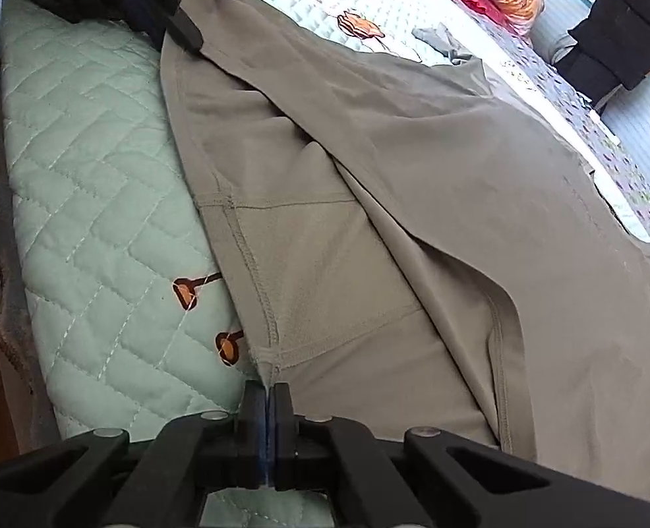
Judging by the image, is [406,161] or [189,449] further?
[406,161]

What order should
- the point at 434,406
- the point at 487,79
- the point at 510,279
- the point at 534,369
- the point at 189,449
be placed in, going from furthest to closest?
the point at 487,79 → the point at 510,279 → the point at 534,369 → the point at 434,406 → the point at 189,449

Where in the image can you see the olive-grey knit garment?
(432, 191)

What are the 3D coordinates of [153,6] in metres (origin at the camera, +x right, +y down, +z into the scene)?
(-0.092, -0.146, 0.238)

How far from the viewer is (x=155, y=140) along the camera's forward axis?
8.08 inches

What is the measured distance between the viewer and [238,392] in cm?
15.5

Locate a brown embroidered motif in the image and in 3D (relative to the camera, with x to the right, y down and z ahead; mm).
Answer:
(231, 346), at (-32, 28, 165)

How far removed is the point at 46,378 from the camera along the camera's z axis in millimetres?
130

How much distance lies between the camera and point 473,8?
132.2 centimetres

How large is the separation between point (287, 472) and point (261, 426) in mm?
15

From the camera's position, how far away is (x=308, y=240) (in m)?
0.214

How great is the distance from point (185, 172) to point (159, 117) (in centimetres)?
3.7

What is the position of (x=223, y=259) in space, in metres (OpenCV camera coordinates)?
(-0.038, -0.002, 0.182)

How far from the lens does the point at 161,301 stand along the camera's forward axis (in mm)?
160

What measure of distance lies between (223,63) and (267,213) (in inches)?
4.43

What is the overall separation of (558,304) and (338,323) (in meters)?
0.211

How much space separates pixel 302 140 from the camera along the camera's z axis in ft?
0.856

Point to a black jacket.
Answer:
(643, 0)

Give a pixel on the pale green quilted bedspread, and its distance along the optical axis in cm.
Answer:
[95, 191], 17.2 cm

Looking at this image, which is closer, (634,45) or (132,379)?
(132,379)

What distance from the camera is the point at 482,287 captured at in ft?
0.840
